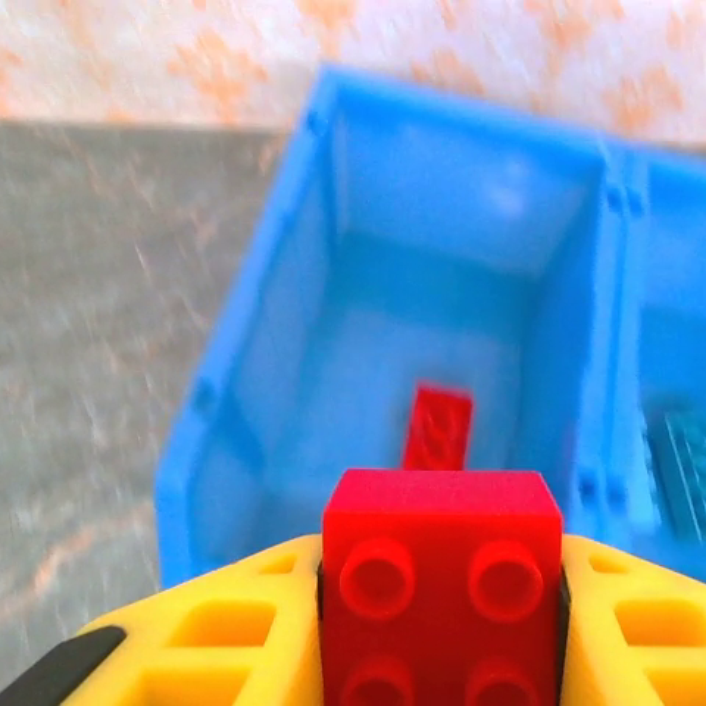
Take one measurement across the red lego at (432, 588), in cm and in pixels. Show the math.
Actual size ~ 3.0 cm
Edges: (322, 588), (559, 588)
Apparent size = 559 - 322 = 237 px
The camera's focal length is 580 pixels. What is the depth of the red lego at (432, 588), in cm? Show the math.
Distance from the camera = focal length * actual size / apparent size = 580 * 3.0 / 237 = 7.3 cm
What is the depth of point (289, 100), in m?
0.385
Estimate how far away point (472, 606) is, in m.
0.071
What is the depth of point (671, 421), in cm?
32.2
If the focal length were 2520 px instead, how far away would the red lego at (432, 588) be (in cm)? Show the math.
Distance from the camera = focal length * actual size / apparent size = 2520 * 3.0 / 237 = 31.9 cm
